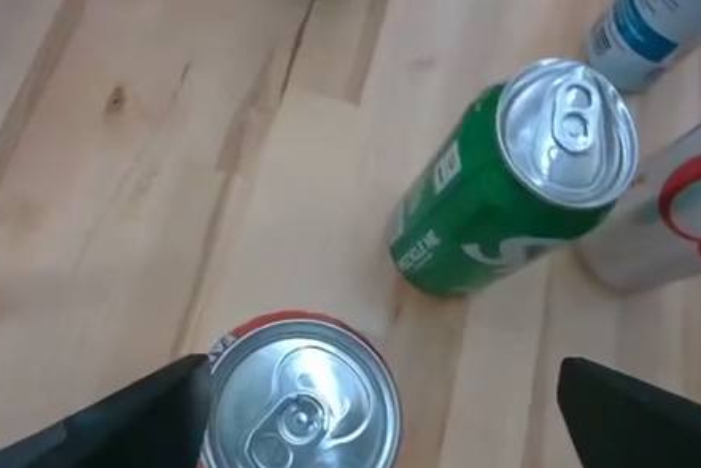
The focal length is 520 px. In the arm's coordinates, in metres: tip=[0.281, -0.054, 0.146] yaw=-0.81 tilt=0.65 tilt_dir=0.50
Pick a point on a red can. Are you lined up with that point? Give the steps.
Red can: pixel (298, 422)
Going straight down, the gripper lands at: (353, 390)
Offset right in the image ~ -0.015 m
Offset up in the image ~ -0.009 m
Image right, in the arm's axes = (cos(yaw), sin(yaw)) = (cos(-0.81), sin(-0.81)) = (0.689, -0.724)
Image up, in the arm's axes = (-sin(yaw), cos(yaw)) = (0.724, 0.689)
Move = offset right * image right + offset up * image up = -0.015 * (0.689, -0.724) + (-0.009) * (0.724, 0.689) = (-0.017, 0.005) m
Goal = tip + move = (0.281, -0.054) + (-0.017, 0.005) = (0.264, -0.049) m
Distance to move = sqrt((-0.017)**2 + 0.005**2) = 0.018 m
Lined up (within 0.02 m)? 0.018 < 0.02, so yes
